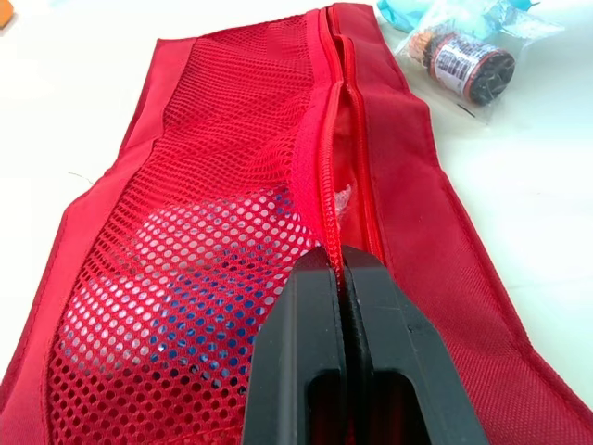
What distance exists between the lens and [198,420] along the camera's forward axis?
0.093m

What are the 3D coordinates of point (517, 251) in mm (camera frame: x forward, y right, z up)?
(129, 78, -10)

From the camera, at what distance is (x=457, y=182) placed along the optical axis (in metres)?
0.155

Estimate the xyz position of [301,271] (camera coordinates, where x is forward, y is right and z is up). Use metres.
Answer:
(0.077, 0.001, -0.010)

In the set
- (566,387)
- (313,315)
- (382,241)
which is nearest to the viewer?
(313,315)

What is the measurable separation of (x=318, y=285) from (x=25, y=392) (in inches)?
4.31

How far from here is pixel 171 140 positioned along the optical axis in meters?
0.186

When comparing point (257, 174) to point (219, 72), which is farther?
point (219, 72)

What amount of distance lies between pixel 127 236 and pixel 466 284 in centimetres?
12.7

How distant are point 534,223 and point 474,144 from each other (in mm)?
50

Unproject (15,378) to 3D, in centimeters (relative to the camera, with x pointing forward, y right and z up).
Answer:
(12.5, -9.8, -5.4)

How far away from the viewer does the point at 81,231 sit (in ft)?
0.524

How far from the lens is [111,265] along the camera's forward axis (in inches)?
5.22

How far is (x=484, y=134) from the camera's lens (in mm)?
172

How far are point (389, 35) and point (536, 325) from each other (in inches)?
7.84

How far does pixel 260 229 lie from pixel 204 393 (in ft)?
0.182

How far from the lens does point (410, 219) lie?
0.143 metres

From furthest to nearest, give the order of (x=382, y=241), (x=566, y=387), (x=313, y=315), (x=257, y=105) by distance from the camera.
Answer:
1. (x=257, y=105)
2. (x=382, y=241)
3. (x=566, y=387)
4. (x=313, y=315)

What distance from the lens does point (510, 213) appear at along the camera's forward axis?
0.140 metres

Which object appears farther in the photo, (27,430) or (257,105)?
(257,105)

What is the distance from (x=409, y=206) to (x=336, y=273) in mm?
80

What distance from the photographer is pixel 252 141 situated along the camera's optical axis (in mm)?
168

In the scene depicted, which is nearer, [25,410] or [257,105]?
[25,410]
